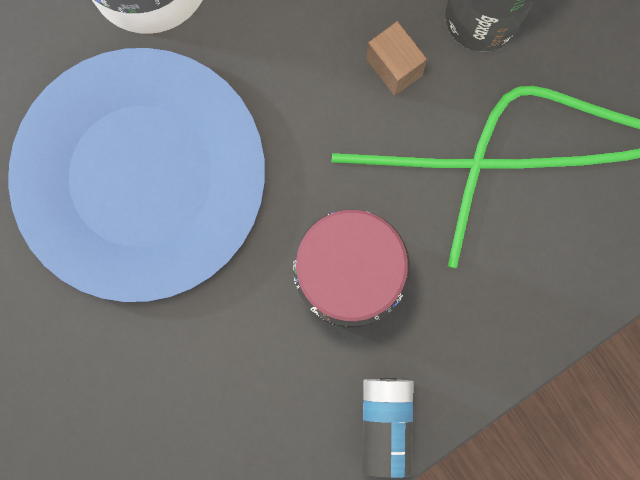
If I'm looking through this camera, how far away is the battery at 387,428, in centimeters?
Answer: Approximately 57.2cm.
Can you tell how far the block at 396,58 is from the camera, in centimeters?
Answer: Its depth is about 59.2cm.
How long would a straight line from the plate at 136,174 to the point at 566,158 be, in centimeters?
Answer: About 29.9cm, straight-line.
